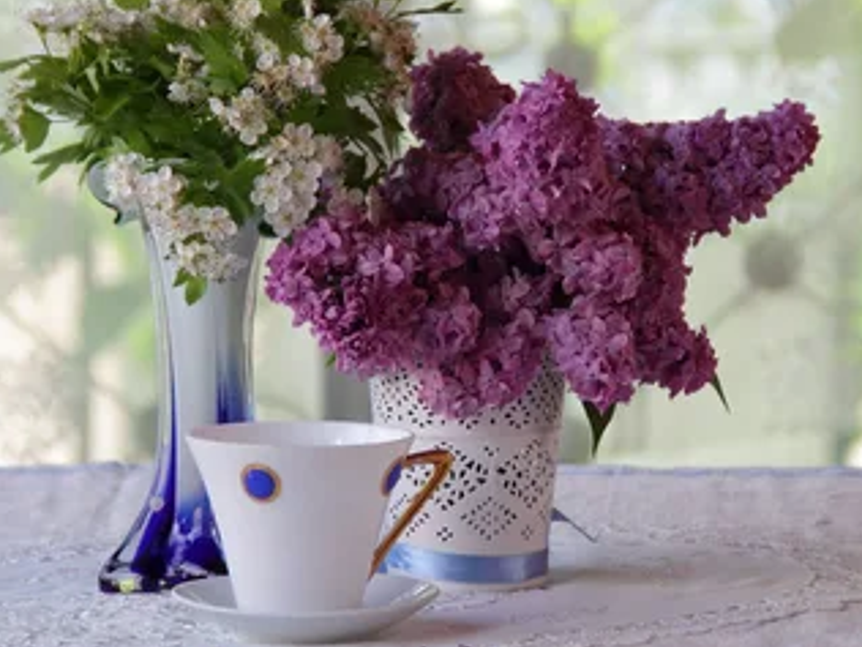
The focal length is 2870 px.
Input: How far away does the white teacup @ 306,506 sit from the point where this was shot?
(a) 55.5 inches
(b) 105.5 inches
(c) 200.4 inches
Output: a
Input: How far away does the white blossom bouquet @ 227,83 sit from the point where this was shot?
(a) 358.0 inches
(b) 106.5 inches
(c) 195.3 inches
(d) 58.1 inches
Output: d
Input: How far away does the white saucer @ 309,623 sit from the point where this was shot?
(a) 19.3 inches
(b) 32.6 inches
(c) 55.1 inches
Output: c
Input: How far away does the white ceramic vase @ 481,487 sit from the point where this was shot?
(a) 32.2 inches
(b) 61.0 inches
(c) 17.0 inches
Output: b
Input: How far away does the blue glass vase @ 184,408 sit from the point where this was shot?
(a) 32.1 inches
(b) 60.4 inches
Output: b
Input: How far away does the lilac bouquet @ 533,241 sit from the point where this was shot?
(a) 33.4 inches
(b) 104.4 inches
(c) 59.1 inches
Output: c
